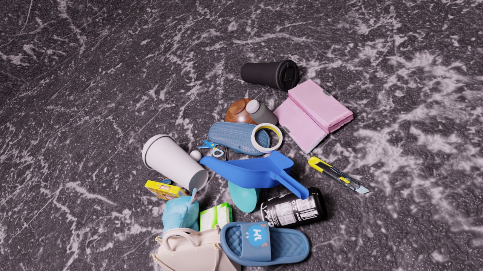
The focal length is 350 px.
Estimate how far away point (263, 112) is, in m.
1.053
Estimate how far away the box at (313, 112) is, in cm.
104.6
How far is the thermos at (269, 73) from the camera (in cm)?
121.2
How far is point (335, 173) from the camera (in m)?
0.877
